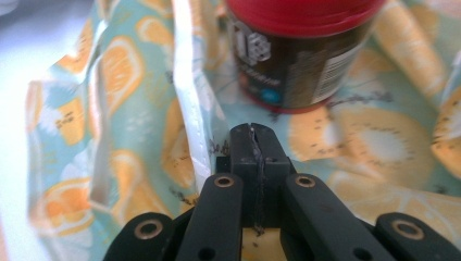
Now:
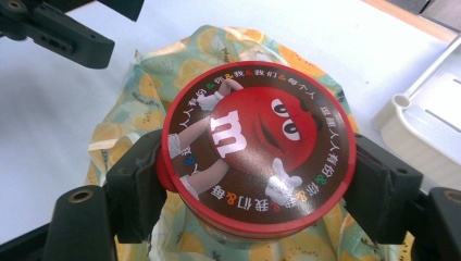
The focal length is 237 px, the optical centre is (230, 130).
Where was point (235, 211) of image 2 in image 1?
moved
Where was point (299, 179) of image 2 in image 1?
out of view
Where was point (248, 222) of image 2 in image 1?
moved
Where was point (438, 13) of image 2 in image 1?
out of view
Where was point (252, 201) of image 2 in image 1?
moved
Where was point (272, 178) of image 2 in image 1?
out of view
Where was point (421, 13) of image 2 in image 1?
out of view
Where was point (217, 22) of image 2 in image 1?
out of view
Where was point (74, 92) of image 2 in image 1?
out of view
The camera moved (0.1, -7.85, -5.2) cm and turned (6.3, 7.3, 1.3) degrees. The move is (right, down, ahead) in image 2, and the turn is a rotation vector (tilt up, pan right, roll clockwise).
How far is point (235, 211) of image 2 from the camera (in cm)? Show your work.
Match in image 1: it moved, so can't triangulate
Depth ≈ 6.6 cm
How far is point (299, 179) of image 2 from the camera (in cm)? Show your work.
Match in image 1: out of view, so can't triangulate
Depth ≈ 7.1 cm
